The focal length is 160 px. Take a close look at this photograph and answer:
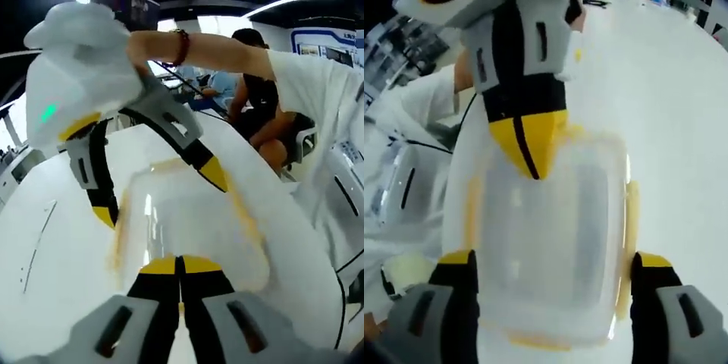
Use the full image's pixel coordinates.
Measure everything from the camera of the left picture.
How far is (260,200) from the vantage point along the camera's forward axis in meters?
0.23

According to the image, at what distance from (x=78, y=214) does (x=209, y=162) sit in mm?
307

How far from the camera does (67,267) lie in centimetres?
19.3

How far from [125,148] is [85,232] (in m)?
0.32

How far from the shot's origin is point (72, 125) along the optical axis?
5.3 centimetres

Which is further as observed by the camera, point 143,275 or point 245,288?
point 245,288

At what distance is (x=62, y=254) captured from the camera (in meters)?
0.21

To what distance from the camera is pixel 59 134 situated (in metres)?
0.05

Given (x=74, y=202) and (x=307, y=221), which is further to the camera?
(x=74, y=202)

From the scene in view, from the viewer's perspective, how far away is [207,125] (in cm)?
50.1

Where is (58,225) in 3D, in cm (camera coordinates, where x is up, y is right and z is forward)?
(-9.9, -28.2, 27.8)

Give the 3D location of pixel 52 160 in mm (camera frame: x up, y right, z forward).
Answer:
(120, -718, 666)

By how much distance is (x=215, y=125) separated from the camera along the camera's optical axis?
0.49 metres

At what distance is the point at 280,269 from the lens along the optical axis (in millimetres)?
147

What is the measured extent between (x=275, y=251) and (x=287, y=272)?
0.04m

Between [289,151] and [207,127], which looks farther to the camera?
[289,151]

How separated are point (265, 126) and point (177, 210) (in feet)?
2.17

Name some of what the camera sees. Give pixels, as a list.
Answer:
- white shirt (340, 106)
- white round table (36, 250)
- clear plastic storage box (188, 227)
